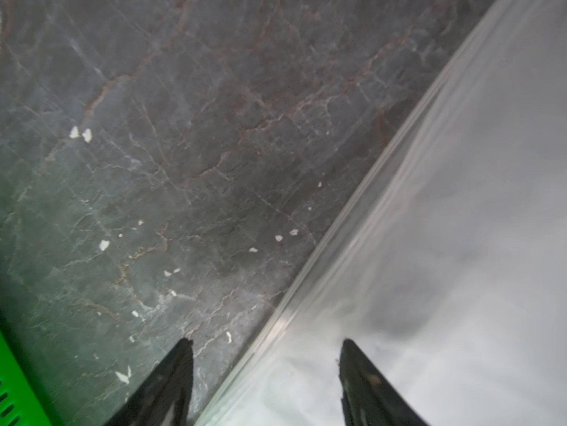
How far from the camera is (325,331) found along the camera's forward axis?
0.112 metres

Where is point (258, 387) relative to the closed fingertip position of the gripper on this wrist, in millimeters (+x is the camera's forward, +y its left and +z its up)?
(27, 8, -33)

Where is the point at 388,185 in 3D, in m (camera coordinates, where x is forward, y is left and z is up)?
(0.097, -0.041, 0.010)

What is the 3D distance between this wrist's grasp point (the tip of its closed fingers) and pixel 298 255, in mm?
37

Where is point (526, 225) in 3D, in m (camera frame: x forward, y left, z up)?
(0.093, -0.088, -0.004)

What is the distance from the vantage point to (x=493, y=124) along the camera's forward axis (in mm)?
89

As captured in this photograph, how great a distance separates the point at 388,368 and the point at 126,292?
134 mm

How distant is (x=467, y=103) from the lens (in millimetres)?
89

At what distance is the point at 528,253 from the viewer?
94 mm

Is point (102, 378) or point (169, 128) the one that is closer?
point (169, 128)

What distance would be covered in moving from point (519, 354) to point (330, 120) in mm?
115

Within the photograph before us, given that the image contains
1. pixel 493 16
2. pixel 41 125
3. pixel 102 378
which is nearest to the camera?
pixel 493 16

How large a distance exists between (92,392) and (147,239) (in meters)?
0.104

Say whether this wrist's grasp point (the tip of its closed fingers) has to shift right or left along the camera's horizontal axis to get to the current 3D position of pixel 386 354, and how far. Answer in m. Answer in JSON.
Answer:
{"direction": "right", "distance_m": 0.051}

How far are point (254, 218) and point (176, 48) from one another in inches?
2.88

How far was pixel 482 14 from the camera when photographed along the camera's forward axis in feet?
0.275

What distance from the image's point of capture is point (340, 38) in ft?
0.293

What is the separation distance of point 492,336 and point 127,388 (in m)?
0.185

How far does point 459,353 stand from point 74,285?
0.626 feet

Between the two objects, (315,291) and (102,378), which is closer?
(315,291)

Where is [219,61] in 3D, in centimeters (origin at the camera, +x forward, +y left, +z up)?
(9.5, 2.6, 5.7)

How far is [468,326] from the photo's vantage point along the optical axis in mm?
102

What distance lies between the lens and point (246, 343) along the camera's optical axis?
0.118 metres

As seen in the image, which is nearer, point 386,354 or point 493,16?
point 493,16

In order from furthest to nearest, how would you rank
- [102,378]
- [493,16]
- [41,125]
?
[102,378], [41,125], [493,16]

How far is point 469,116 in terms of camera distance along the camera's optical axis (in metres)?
0.089

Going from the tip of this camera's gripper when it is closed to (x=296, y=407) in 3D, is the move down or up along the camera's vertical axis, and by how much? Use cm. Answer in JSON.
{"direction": "down", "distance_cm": 4.1}
